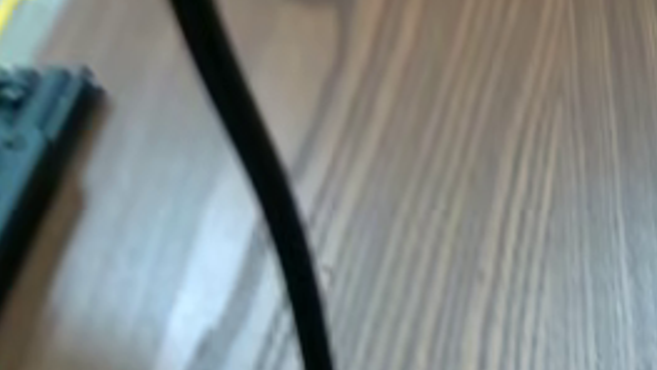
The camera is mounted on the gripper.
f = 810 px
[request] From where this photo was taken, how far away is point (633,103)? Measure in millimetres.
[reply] Its depth is about 348 millimetres.
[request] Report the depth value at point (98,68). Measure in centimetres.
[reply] That's 44.4 centimetres.
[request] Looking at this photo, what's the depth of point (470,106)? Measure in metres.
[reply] It's about 0.368 metres away.
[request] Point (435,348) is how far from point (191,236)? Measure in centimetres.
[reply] Roughly 12.3 centimetres in a straight line.
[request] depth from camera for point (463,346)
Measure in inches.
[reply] Close to 11.8 inches.
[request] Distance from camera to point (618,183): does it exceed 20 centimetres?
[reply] yes
